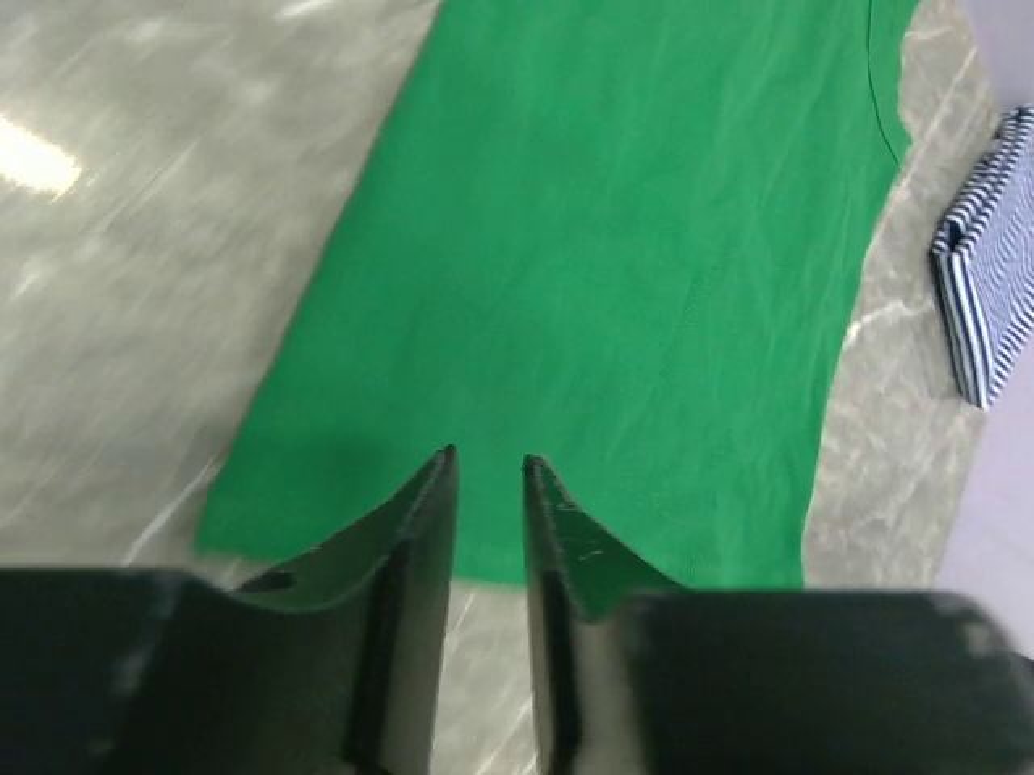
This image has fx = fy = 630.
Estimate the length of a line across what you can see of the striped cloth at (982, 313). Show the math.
Physical size ≈ 23.4 cm
Opposite edges: (982, 157), (982, 407)
Size in pixels = 407 − 157 = 250 px
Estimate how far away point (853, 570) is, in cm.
54.0
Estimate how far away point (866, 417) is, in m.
0.504
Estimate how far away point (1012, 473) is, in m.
0.682
